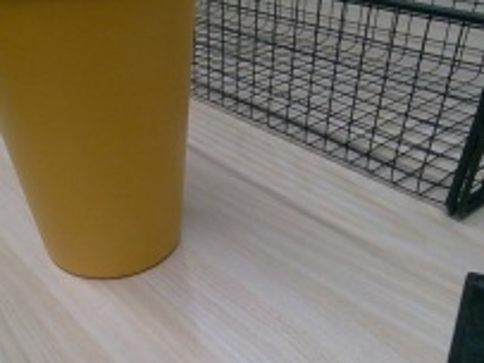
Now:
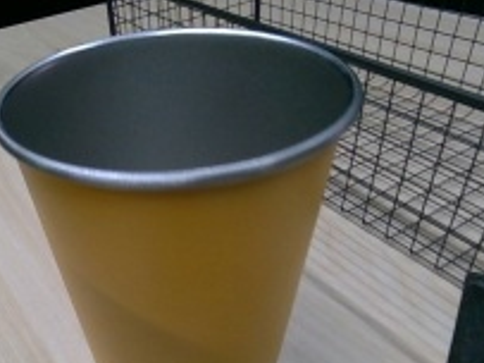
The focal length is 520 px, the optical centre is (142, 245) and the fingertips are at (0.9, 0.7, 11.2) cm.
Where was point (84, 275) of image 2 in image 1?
[9, 91]
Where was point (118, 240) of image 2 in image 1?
[30, 42]
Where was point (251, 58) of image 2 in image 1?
out of view
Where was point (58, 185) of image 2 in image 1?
out of view
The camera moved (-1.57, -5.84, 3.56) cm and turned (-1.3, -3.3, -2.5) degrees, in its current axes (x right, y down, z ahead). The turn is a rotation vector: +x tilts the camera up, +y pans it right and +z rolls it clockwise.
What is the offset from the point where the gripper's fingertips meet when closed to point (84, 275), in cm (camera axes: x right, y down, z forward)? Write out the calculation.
In image 1: (9, 91)
Lens distortion: small
Without the rotation = (9, 91) rotated by (1.3, 3.3, 2.5) degrees = (47, 75)
Parallax in y = 75 - 275 = -200 px
Pixels from centre = 75 - 245 = -170 px
Depth = (focal length · move down - pixels from centre · move ahead) / parallax = (520 · (-5.84) - (-170) · 3.56) / (-200) = (-3036.8 - (-605.2)) / (-200) = -2431.6 / (-200) = 12.2 cm
Right of the camera = (x - centre x) · depth / focal length = (84 - 142) · 12.2 / 520 = -1.4 cm
Down from the camera = (y - centre y) · depth / focal length = (275 - 245) · 12.2 / 520 = 0.7 cm
From the fingertips = (right, down, depth) - fingertips = (-1.4, 0.7, 12.2) - (0.9, 0.7, 11.2) = (-2.3, 0.0, 1.0) cm
Between the fingers? maybe
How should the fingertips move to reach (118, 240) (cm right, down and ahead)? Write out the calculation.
In image 1: (30, 42)
Lens distortion: small
Without the rotation = (30, 42) rotated by (1.3, 3.3, 2.5) degrees = (69, 26)
Parallax in y = 26 - 240 = -214 px
Pixels from centre = 26 - 245 = -219 px
Depth = (focal length · move down - pixels from centre · move ahead) / parallax = (520 · (-5.84) - (-219) · 3.56) / (-214) = (-3036.8 - (-779.64)) / (-214) = -2257.16 / (-214) = 10.5 cm
Right of the camera = (x - centre x) · depth / focal length = (118 - 142) · 10.5 / 520 = -0.5 cm
Down from the camera = (y - centre y) · depth / focal length = (240 - 245) · 10.5 / 520 = -0.1 cm
From the fingertips = (right, down, depth) - fingertips = (-0.5, -0.1, 10.5) - (0.9, 0.7, 11.2) = (-1.4, -0.8, -0.7) cm
Between the fingers? yes
